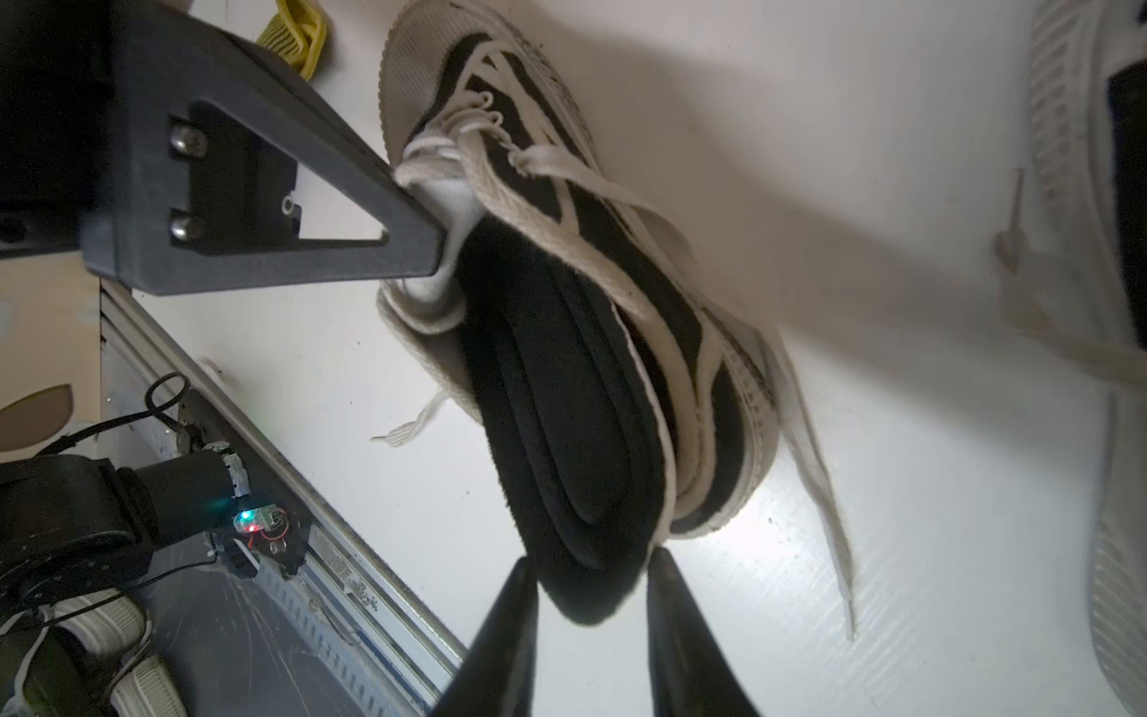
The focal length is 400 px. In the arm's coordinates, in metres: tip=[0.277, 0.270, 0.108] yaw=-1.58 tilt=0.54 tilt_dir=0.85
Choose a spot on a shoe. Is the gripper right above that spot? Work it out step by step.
Shoe: at (666, 469)
Spot straight below the gripper: (593, 566)
Gap right in the image ~ 0.017 m
Gap up in the image ~ 0.026 m
Image right, in the arm's axes = (cos(yaw), sin(yaw)) = (cos(-1.58), sin(-1.58)) = (-0.009, -1.000)
Image up, in the arm's axes = (-sin(yaw), cos(yaw)) = (1.000, -0.009)
Move = gap right * image right + gap up * image up = 0.017 * (-0.009, -1.000) + 0.026 * (1.000, -0.009) = (0.026, -0.017) m
New position = tip + move = (0.277, 0.270) + (0.026, -0.017) = (0.303, 0.253) m
Distance to move = sqrt(0.026**2 + (-0.017)**2) = 0.031 m
Lined up (within 0.02 m)? 0.031 >= 0.02, so no
